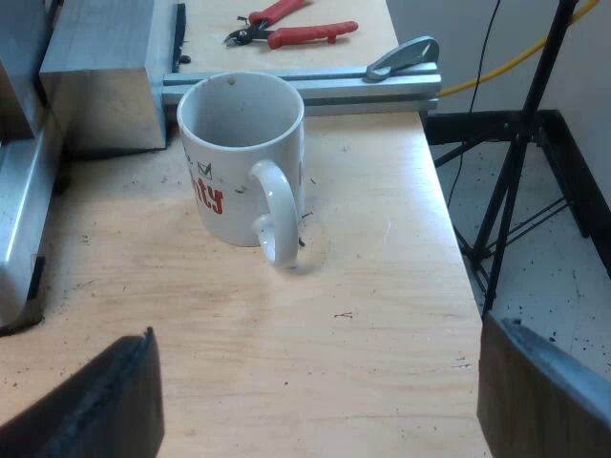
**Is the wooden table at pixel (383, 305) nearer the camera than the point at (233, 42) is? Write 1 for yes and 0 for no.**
1

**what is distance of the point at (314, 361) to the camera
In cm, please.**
37.8 cm

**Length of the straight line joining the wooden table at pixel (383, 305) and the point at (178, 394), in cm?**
14.8 cm

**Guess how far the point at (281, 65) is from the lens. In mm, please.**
592 mm

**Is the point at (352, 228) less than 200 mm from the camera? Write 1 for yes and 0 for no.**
0

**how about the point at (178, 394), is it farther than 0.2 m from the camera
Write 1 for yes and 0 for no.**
1

